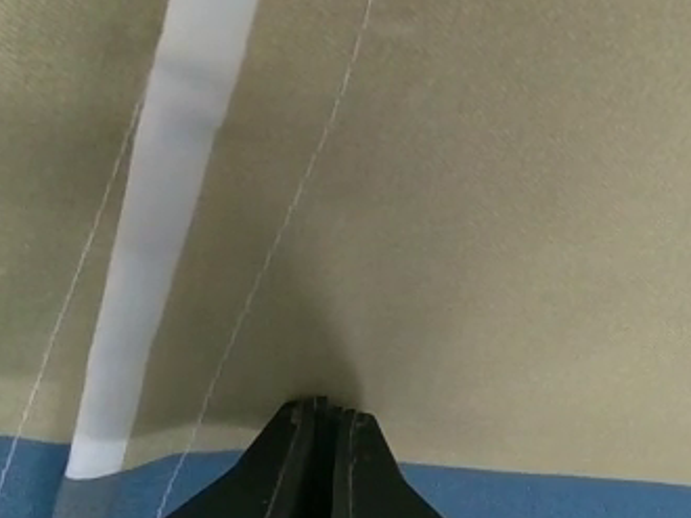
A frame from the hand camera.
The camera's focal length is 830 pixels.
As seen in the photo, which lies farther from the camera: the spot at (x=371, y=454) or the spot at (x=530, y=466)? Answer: spot at (x=530, y=466)
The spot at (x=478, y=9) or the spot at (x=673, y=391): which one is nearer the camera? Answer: spot at (x=478, y=9)
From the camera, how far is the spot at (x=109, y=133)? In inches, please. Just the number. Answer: 4.1
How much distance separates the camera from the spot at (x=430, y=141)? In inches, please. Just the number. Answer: 4.5
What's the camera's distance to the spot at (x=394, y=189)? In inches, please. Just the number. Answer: 4.6
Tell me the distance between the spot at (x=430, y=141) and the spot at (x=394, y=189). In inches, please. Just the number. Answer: 0.3
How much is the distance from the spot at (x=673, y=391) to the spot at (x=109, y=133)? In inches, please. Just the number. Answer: 4.8
